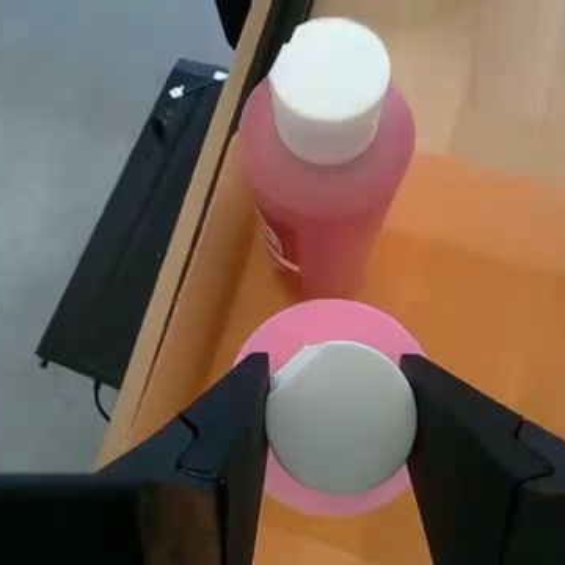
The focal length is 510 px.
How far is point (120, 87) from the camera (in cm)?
131.0
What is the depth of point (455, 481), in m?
0.07
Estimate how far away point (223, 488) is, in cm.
6.1
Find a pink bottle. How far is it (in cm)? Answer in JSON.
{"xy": [327, 118], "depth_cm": 11.4}
